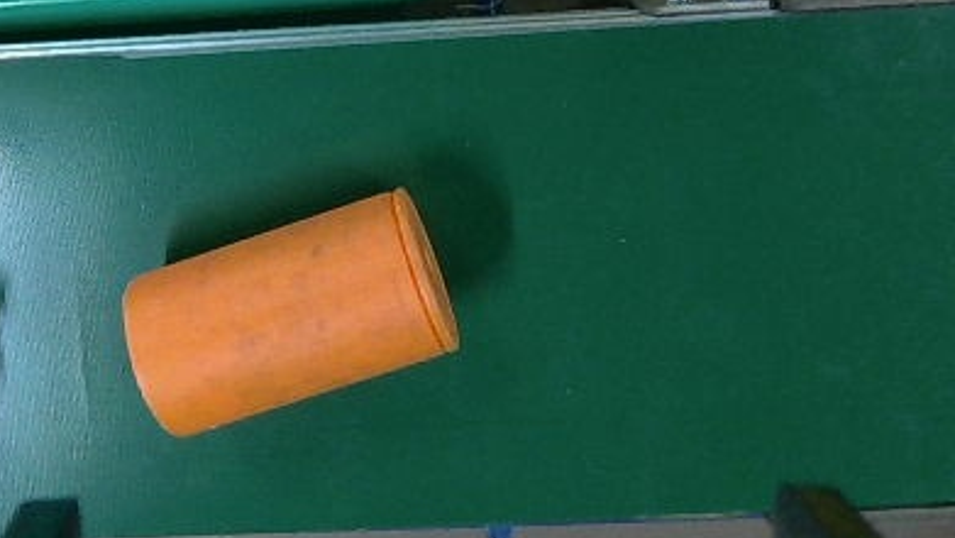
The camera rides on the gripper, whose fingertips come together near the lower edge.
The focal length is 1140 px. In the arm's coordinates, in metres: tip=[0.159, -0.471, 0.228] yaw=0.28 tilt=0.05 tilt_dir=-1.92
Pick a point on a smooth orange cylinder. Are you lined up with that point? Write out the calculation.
Smooth orange cylinder: pixel (318, 304)
Going straight down, the gripper lands at: (400, 256)
Offset right in the image: about -0.021 m
Offset up in the image: about -0.012 m
Image right, in the arm's axes = (cos(yaw), sin(yaw)) = (cos(0.28), sin(0.28)) = (0.961, 0.276)
Image up, in the arm's axes = (-sin(yaw), cos(yaw)) = (-0.276, 0.961)
Move = offset right * image right + offset up * image up = -0.021 * (0.961, 0.276) + (-0.012) * (-0.276, 0.961) = (-0.017, -0.017) m
Target = tip + move = (0.159, -0.471) + (-0.017, -0.017) = (0.142, -0.488) m
Distance to move = sqrt((-0.017)^2 + (-0.017)^2) = 0.024 m
Lined up (within 0.02 m)? 0.024 >= 0.02, so no
